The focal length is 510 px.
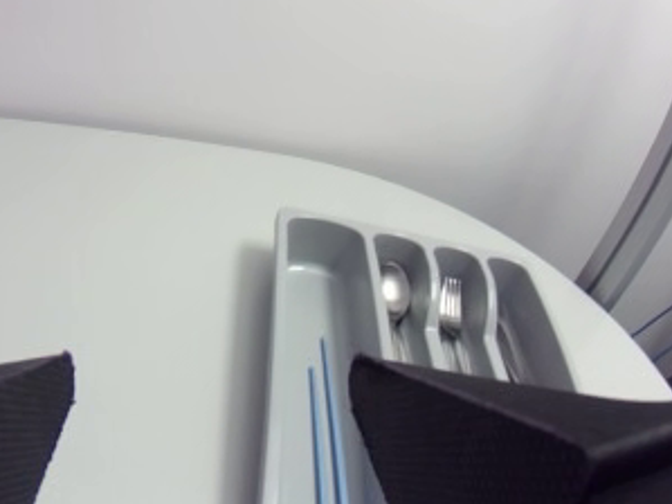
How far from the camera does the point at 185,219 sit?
0.521 m

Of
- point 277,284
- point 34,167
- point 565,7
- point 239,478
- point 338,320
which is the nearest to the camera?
point 239,478

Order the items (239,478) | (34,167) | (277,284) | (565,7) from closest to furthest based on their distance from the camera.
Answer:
(239,478)
(277,284)
(34,167)
(565,7)

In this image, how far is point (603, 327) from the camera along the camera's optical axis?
1.990 feet

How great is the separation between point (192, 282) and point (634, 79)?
2.580 ft

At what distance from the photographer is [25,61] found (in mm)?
553

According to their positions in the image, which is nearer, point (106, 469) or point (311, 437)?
point (106, 469)

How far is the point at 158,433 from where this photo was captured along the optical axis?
32.1 centimetres

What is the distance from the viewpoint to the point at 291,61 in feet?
2.093

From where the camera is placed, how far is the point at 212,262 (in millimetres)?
480

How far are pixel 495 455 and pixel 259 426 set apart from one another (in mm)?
310

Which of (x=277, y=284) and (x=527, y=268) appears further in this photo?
(x=527, y=268)

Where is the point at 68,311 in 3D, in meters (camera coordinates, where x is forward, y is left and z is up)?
(0.374, 0.215, -0.051)

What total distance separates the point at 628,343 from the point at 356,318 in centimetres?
41.2

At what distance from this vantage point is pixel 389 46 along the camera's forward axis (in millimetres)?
648

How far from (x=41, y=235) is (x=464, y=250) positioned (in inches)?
16.65

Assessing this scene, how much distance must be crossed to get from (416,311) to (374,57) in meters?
0.360

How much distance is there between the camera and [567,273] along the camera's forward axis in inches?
39.07

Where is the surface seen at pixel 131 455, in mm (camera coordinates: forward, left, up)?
(300, 129, -137)

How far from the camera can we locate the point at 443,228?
671 millimetres

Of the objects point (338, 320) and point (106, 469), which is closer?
point (106, 469)

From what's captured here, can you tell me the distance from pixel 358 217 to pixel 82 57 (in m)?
0.413

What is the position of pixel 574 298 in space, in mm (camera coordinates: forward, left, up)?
(638, -326, -62)
